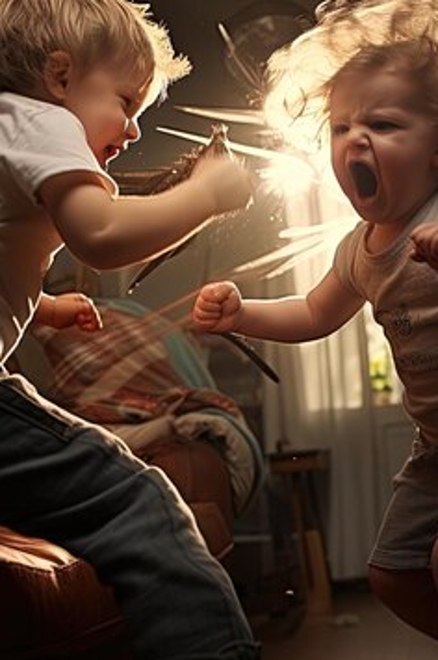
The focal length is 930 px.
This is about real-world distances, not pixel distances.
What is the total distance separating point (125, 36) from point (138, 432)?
984 mm

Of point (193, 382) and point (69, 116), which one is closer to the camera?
point (69, 116)

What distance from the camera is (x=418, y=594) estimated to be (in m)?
1.18

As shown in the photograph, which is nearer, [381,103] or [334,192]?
[381,103]

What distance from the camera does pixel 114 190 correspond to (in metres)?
0.93

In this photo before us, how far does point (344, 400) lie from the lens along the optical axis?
4.23m

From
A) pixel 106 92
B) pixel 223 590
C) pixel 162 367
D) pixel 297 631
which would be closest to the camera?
pixel 223 590

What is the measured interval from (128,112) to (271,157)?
360mm

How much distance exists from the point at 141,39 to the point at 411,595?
761mm

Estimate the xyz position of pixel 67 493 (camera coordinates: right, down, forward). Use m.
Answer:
(-0.13, 0.14, 0.82)

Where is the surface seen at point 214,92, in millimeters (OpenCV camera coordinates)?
(-18, -930, 3632)

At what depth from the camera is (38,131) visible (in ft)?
3.05

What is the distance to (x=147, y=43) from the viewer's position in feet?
3.64

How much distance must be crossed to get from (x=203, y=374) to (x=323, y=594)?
1211 millimetres

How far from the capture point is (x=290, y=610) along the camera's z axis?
10.3ft

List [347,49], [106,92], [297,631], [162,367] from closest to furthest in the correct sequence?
1. [106,92]
2. [347,49]
3. [162,367]
4. [297,631]

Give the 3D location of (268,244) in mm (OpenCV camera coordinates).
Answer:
(134, -234, 2551)

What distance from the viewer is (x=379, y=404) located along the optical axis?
4.22 m

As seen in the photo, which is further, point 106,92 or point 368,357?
point 368,357

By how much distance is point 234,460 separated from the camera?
6.45 ft

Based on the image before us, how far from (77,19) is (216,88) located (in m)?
2.64

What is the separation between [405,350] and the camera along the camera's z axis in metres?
1.19

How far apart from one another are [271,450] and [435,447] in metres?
3.05
